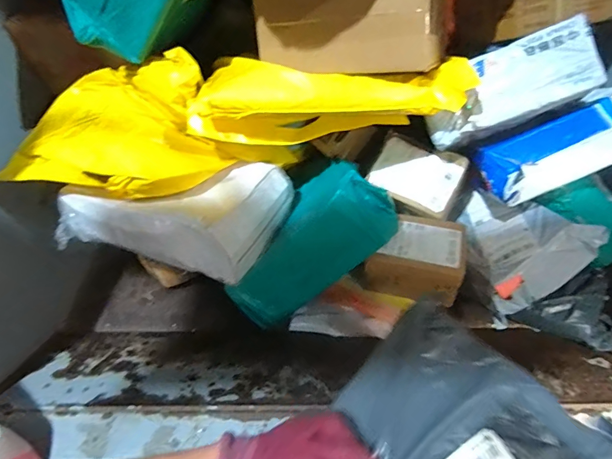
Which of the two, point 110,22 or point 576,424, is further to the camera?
point 110,22

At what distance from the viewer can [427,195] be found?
0.653m

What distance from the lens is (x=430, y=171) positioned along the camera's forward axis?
0.646 metres

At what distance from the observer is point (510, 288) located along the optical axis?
591 millimetres

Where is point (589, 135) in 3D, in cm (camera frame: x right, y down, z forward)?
(39.3, -13.0, 55.4)

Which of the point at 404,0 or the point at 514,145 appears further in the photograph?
the point at 514,145

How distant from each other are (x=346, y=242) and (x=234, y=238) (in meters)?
0.156

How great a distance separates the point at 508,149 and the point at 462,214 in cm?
16.9

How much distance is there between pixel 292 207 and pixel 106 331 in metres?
0.412

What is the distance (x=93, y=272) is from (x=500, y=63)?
0.804m

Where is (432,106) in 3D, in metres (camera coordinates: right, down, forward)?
(0.165, -0.160, 0.530)

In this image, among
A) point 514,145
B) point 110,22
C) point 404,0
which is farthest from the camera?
point 514,145

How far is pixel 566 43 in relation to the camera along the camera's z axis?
1.689 feet

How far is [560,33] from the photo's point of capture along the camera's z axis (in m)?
0.515

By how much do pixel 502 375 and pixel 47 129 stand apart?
0.644 meters

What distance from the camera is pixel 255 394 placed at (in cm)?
58.9

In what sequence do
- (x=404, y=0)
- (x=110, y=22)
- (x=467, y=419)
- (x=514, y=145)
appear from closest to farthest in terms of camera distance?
(x=467, y=419), (x=404, y=0), (x=110, y=22), (x=514, y=145)

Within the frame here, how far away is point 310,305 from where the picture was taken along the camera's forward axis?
731 millimetres

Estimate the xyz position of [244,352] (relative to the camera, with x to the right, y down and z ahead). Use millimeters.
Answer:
(-97, 196, 665)

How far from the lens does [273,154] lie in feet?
2.103

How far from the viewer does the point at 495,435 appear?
1.232 ft

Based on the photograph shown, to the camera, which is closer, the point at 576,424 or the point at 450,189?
the point at 576,424

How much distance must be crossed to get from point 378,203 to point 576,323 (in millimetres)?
380
